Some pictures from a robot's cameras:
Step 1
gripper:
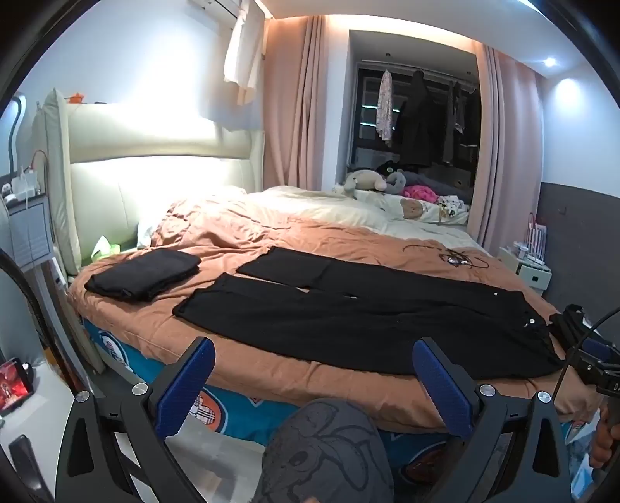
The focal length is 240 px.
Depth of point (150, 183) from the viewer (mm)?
848
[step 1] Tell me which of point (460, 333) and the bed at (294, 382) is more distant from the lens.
point (460, 333)
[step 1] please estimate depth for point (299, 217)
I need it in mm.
1264
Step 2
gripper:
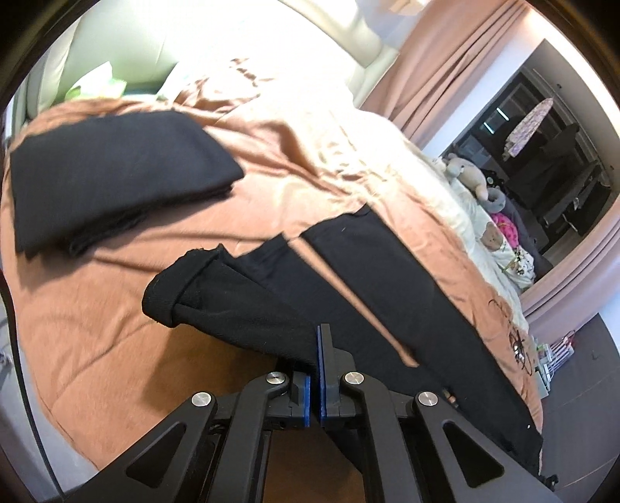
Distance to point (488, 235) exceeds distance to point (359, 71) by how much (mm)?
284
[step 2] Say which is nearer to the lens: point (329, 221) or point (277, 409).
point (277, 409)
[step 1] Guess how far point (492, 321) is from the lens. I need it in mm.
440
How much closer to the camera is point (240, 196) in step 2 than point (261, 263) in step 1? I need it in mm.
421
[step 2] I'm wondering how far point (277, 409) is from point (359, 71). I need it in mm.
1545
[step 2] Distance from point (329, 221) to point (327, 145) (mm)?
217
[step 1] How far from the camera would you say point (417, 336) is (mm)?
425
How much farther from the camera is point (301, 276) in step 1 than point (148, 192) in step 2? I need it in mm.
486
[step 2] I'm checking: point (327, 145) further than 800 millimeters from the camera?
No.
